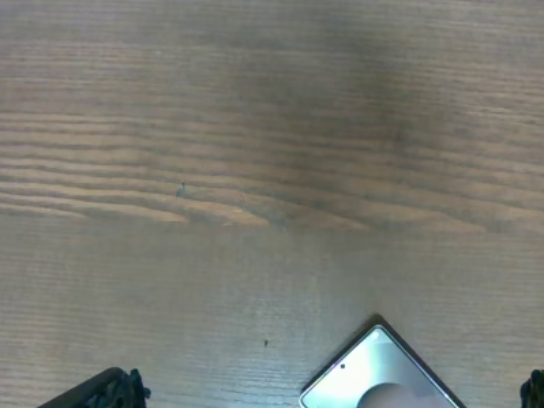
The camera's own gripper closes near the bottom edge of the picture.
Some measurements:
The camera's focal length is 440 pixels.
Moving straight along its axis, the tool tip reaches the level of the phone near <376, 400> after 15.7 centimeters.
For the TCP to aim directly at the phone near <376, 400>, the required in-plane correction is 3.1 centimeters right and 16.4 centimeters down.
